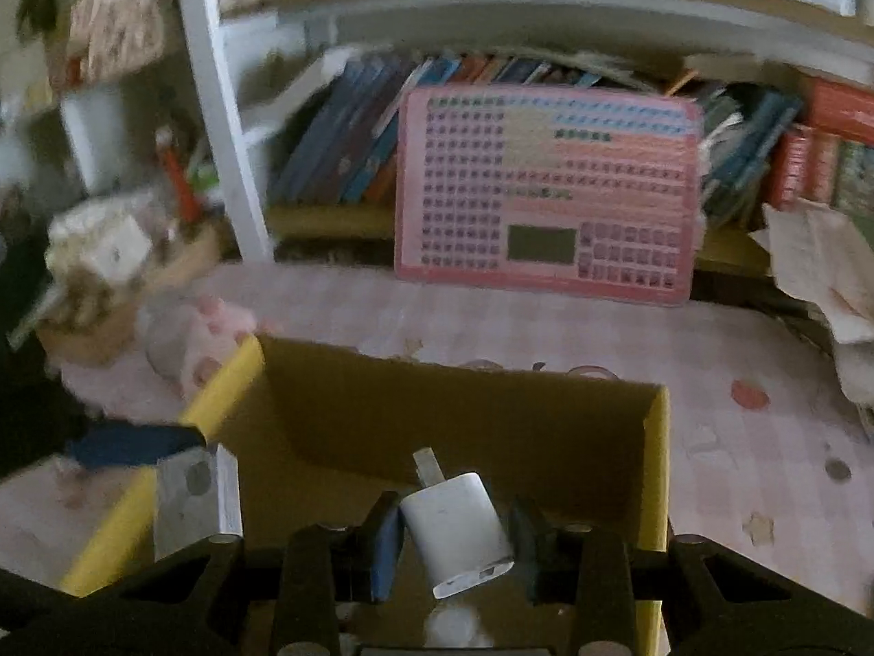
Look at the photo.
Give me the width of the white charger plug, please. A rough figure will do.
23 mm
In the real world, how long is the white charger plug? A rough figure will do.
41 mm
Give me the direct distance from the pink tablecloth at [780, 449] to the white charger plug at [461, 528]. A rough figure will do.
332 mm
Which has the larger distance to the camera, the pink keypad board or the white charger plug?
The pink keypad board
